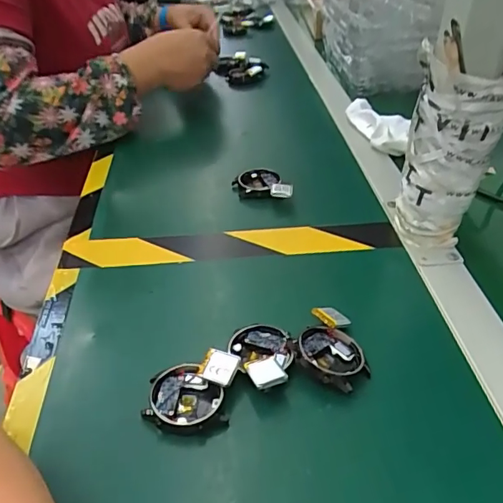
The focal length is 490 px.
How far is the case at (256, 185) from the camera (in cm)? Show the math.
Edge pixels: (231, 183), (280, 180)
True span: about 5.1 cm
Span in the image = sqrt((280 - 231)^2 + (183 - 180)^2) = 49 px
Distance from the camera = focal length * true span / span in the image = 490 * 5.1 / 49 = 51.0 cm
